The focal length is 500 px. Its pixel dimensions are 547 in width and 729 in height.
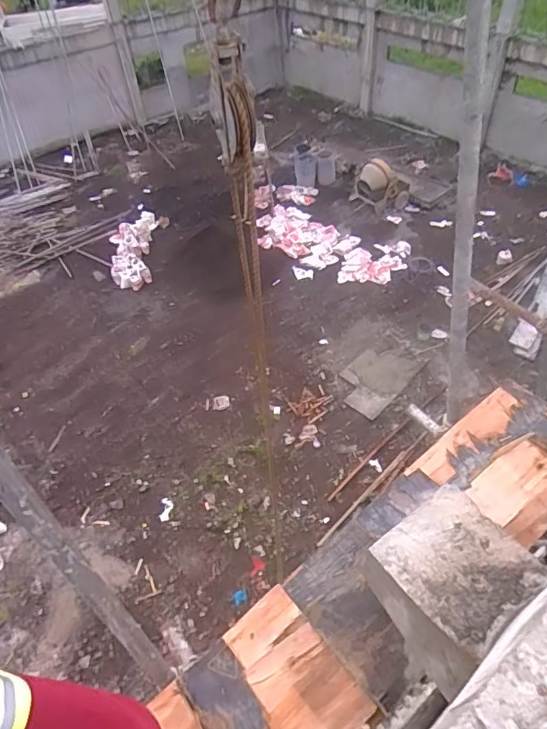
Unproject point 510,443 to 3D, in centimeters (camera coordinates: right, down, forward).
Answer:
(75.6, 25.1, 157.2)

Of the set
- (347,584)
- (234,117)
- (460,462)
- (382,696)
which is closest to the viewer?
(234,117)

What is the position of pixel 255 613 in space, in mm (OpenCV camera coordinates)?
(-45, 654, 1312)

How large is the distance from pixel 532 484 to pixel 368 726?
804 mm

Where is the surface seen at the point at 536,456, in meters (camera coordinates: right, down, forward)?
(0.819, 0.285, 1.530)

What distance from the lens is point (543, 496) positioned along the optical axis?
1.452 m

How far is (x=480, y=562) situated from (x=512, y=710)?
0.429m

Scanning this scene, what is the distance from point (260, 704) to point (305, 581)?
30.1 cm

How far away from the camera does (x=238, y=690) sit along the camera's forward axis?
3.996 feet

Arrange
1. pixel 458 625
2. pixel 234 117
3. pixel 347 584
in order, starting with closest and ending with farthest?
pixel 234 117, pixel 458 625, pixel 347 584

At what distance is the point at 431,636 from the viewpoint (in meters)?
1.033

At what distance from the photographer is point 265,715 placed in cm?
118.3

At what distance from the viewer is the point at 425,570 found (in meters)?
1.031

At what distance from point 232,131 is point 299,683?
123.9 centimetres

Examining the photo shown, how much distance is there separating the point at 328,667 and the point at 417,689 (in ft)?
0.706

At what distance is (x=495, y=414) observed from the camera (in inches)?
64.90

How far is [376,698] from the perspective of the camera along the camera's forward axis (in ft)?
3.894

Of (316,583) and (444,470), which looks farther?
(444,470)

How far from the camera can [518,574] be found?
39.76 inches

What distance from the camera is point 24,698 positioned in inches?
14.34

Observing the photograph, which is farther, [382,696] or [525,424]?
[525,424]

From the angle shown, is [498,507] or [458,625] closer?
[458,625]

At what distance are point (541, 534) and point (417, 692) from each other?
1.831ft
